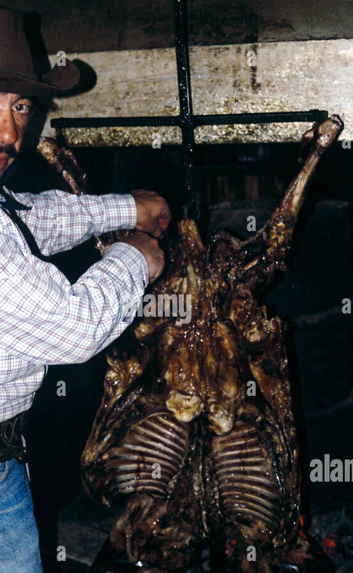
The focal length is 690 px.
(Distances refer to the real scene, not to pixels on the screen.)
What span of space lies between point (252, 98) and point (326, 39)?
1.12 ft

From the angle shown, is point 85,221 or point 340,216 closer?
point 85,221

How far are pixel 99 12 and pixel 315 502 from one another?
9.12 ft

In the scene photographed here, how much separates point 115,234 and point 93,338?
2.69 feet

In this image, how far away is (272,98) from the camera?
2.76 meters

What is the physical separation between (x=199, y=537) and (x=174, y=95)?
72.8 inches

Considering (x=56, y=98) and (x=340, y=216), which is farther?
(x=340, y=216)

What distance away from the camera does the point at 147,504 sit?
115 inches

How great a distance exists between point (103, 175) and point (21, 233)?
331cm

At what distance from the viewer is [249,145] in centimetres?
478

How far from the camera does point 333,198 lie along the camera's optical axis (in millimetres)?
3857

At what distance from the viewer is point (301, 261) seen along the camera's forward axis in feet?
11.9

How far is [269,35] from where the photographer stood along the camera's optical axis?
274 cm

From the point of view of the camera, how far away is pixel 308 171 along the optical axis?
2634 mm

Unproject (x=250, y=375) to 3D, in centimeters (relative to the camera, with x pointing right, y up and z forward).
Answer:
(30, -36, 280)

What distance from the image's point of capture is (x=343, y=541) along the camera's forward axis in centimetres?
381

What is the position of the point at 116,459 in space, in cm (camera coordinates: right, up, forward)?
(-26, -74, 289)

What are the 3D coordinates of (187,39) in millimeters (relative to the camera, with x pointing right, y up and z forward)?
(44, 976, 2805)

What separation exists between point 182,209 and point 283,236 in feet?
1.42

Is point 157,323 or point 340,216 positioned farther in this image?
point 340,216

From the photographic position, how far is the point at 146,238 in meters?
2.65
